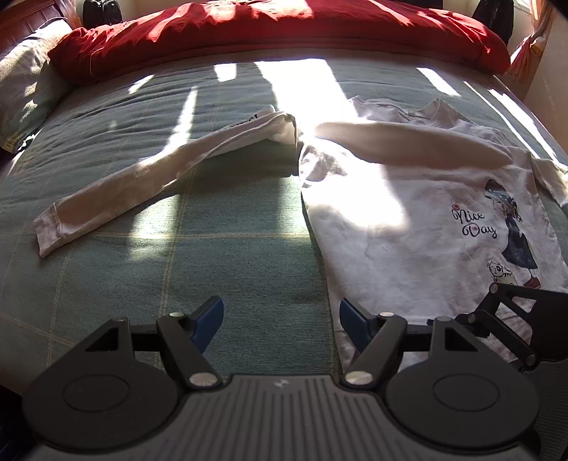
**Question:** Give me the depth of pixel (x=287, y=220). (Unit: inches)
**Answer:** 11.3 in

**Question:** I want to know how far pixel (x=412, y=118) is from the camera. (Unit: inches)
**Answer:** 15.9 in

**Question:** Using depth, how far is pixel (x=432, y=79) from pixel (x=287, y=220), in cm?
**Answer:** 62.0 cm

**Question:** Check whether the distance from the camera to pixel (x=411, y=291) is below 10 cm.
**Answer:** no

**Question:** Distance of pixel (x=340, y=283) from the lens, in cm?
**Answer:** 24.5 cm

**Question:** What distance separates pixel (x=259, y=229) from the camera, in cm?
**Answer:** 28.1 cm

